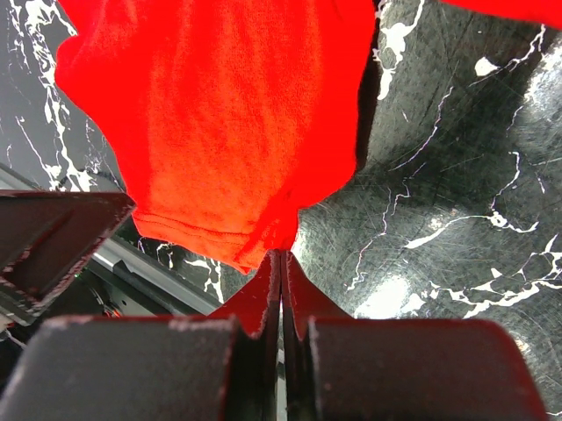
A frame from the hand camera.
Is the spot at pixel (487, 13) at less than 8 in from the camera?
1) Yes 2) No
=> 1) Yes
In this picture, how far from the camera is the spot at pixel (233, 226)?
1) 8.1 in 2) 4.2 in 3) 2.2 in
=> 1) 8.1 in
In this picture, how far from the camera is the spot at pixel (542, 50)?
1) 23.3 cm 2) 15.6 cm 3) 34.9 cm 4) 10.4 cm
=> 4) 10.4 cm
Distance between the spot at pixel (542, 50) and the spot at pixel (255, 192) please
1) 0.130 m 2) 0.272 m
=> 1) 0.130 m
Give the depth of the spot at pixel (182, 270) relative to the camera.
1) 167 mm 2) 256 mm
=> 2) 256 mm
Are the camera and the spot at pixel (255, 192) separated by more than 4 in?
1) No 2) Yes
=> 2) Yes
